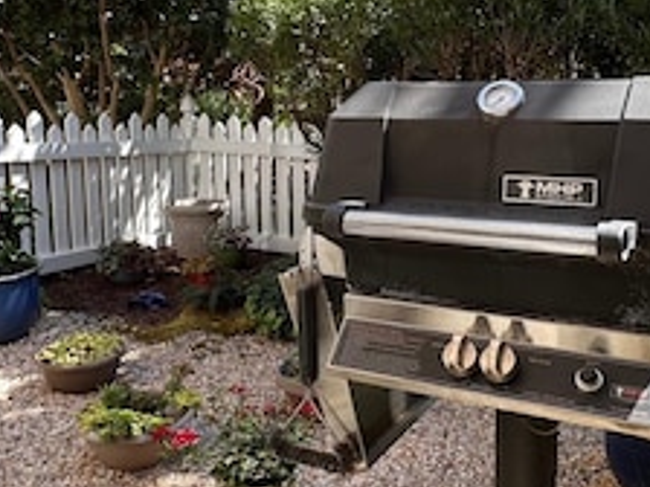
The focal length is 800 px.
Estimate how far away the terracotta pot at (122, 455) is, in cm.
288.3
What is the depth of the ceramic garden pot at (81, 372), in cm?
360.2
